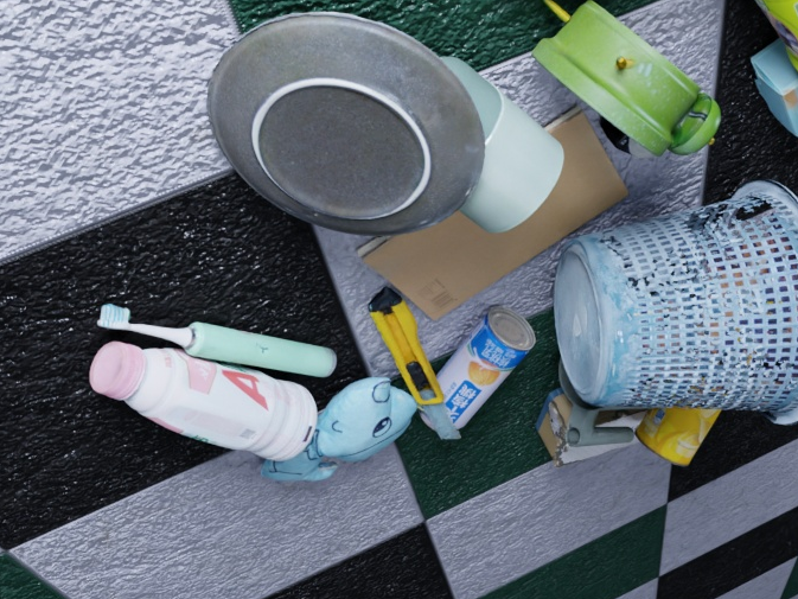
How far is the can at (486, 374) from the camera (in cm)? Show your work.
Edges: (517, 312), (436, 414)
Physical size ≈ 12.4 cm
Size in the image = √((517 − 436)² + (414 − 312)²) = 130 px
Focal length ≈ 1090 px
Distance from the camera = focal length × physical size / size in the image = 1090 × 12.4 / 130 = 104.0 cm
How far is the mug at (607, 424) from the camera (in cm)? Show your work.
Edges: (569, 411), (658, 410)
Physical size ≈ 9.3 cm
Size in the image = √((658 − 569)² + (411 − 410)²) = 89 px
Distance from the camera = focal length × physical size / size in the image = 1090 × 9.3 / 89 = 113.9 cm
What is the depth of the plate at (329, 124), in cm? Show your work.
Edges: (209, 123), (482, 124)
Physical size ≈ 17.1 cm
Size in the image = √((482 − 209)² + (124 − 123)²) = 273 px
Distance from the camera = focal length × physical size / size in the image = 1090 × 17.1 / 273 = 68.3 cm
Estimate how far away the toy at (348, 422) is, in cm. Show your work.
Edges: (277, 480), (387, 378)
Physical size ≈ 14.1 cm
Size in the image = √((387 − 277)² + (480 − 378)²) = 150 px
Distance from the camera = focal length × physical size / size in the image = 1090 × 14.1 / 150 = 102.5 cm
